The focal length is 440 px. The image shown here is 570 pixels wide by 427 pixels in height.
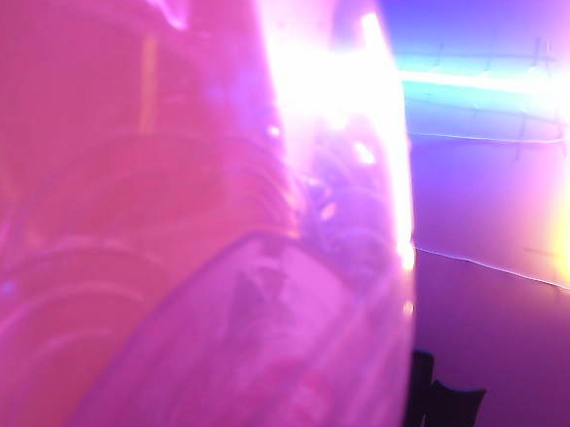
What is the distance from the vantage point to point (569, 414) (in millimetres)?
1555

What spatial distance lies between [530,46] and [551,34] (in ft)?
0.240

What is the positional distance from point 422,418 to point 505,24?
1.373 m

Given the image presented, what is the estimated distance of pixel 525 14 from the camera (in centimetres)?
148.7

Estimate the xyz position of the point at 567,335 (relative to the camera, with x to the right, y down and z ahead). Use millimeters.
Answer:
(990, 428, 1557)

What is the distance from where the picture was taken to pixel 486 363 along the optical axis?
163.8 centimetres

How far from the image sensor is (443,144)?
5.336 ft

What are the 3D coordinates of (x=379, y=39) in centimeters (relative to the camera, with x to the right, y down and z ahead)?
(35.1, -64.9, 165.4)

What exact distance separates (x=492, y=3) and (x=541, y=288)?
100.8cm

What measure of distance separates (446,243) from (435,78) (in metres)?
0.605

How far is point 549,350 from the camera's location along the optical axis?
62.02 inches

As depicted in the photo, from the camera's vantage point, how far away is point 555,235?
154.9 cm

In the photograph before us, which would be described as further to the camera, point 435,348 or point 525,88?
point 435,348

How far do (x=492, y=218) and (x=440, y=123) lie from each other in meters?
0.392

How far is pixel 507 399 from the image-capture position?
5.299 ft

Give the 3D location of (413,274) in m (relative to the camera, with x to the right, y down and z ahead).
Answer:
(0.492, 0.234, 1.702)

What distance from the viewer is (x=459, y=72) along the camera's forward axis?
1.578 m

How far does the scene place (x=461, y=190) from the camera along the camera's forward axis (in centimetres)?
162.4

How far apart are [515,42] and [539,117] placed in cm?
26.7
